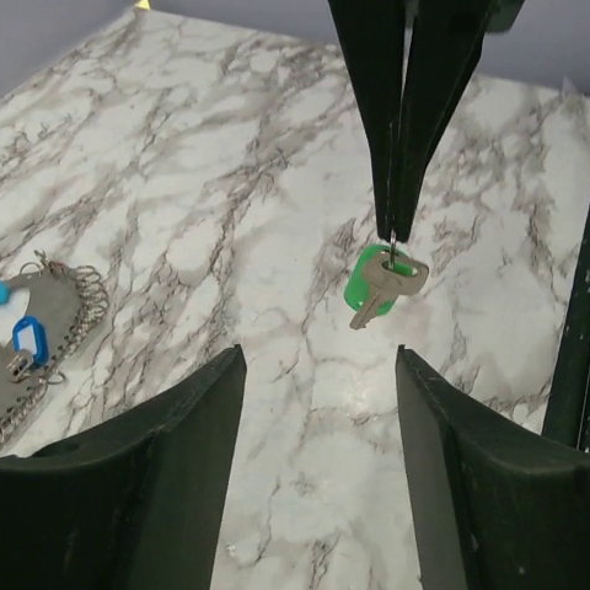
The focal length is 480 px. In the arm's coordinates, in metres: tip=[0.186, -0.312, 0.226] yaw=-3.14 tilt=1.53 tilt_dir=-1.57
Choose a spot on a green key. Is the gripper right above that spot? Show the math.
Green key: pixel (357, 289)
Where the gripper would land: (345, 523)
Error right in the image ~ 0.012 m
Error up in the image ~ 0.056 m
Image right, in the arm's axes = (cos(yaw), sin(yaw)) = (cos(-3.14), sin(-3.14)) = (-1.000, -0.002)
Image up, in the arm's axes = (-sin(yaw), cos(yaw)) = (0.002, -1.000)
Move = error right * image right + error up * image up = 0.012 * (-1.000, -0.002) + 0.056 * (0.002, -1.000) = (-0.012, -0.056) m
New position = tip + move = (0.186, -0.312) + (-0.012, -0.056) = (0.174, -0.368) m
Distance to move = sqrt((-0.012)**2 + (-0.056)**2) = 0.057 m
Lined up (within 0.02 m)? 0.057 >= 0.02, so no
